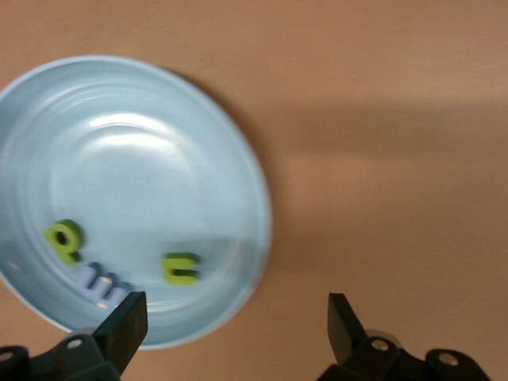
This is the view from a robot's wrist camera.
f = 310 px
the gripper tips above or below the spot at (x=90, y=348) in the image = above
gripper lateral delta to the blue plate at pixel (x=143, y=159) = left 6.7 cm
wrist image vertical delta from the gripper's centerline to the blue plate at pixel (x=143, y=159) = up 8.2 cm
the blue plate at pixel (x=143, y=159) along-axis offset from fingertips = 5.1 cm
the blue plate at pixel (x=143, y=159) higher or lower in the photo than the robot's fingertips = higher
